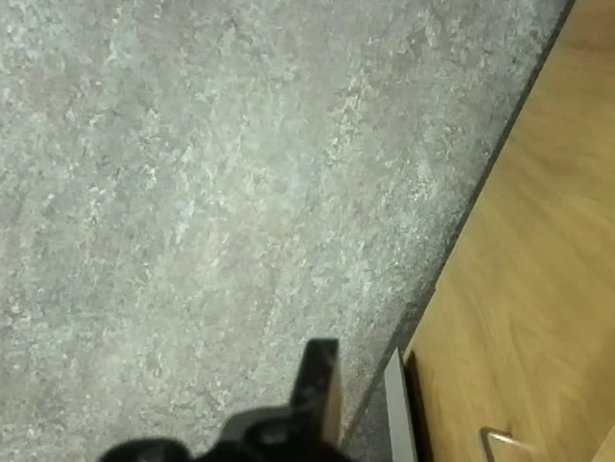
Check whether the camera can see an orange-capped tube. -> No
